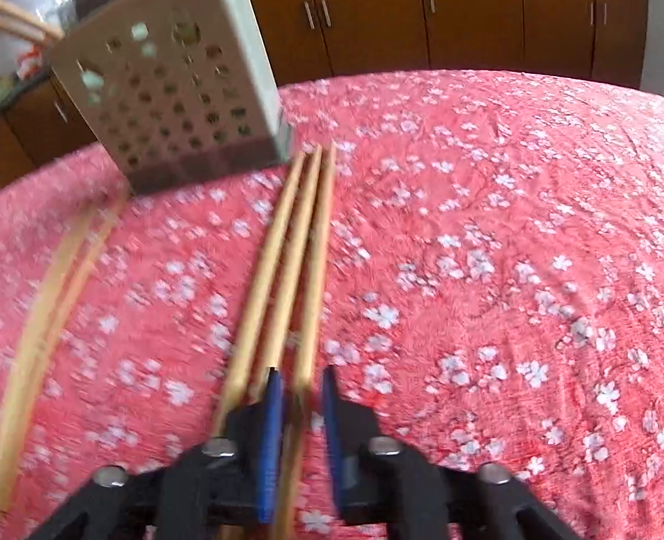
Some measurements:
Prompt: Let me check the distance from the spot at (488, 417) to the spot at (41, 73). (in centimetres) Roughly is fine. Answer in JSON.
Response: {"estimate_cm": 182}

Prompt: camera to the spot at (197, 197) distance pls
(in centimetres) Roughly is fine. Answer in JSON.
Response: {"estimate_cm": 23}

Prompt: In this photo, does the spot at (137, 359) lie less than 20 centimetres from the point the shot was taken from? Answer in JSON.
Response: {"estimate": true}

